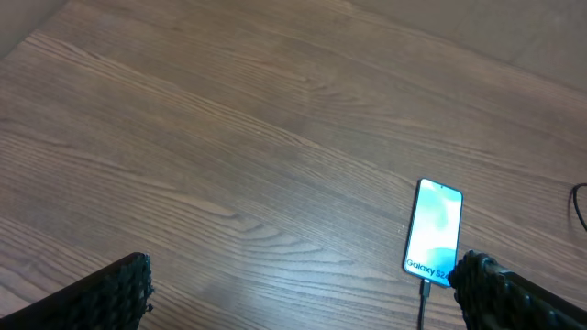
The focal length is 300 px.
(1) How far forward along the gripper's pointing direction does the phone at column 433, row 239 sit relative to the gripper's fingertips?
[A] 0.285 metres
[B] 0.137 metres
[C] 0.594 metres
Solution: A
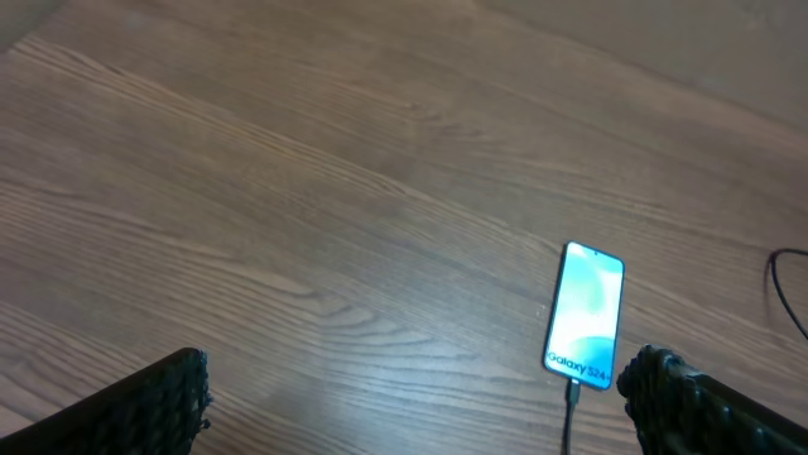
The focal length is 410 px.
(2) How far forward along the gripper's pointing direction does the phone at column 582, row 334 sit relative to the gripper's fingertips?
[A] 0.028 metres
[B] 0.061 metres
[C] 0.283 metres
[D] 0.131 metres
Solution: C
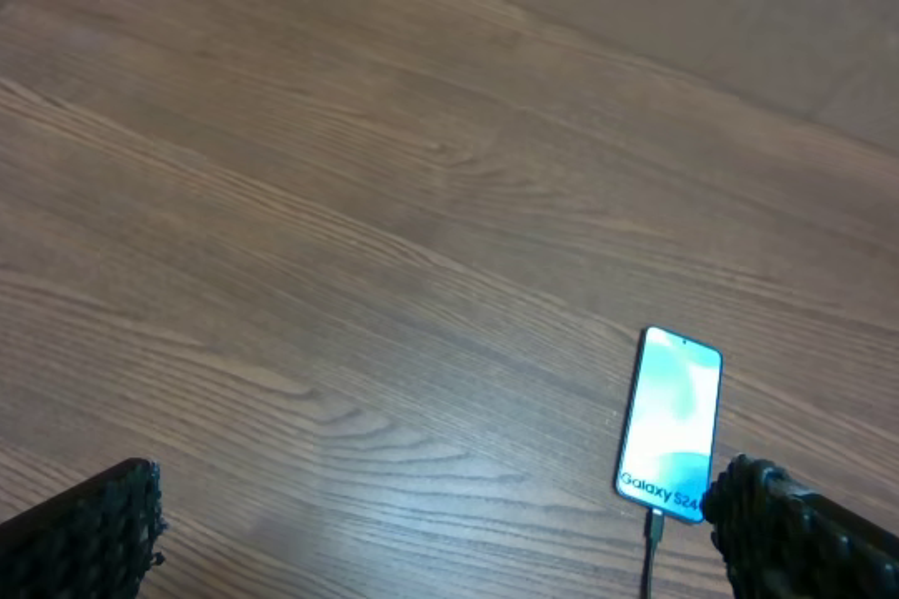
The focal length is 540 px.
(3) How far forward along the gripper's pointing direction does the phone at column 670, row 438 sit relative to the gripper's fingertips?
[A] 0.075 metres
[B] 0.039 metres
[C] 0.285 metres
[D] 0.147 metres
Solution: C
